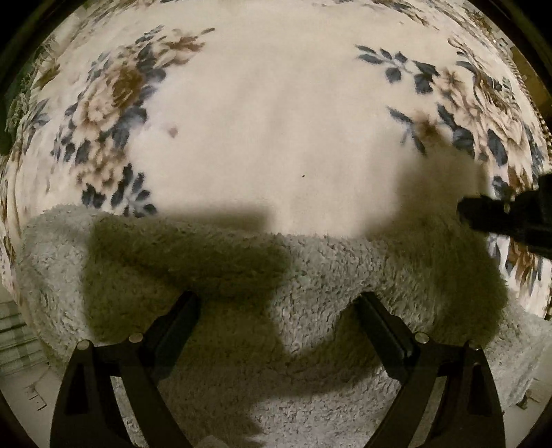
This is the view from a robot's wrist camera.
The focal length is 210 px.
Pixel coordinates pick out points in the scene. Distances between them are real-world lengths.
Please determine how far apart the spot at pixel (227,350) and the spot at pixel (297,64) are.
185mm
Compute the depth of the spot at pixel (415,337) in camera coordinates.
65mm
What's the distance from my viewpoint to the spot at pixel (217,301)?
106mm
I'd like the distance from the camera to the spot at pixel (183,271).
102mm
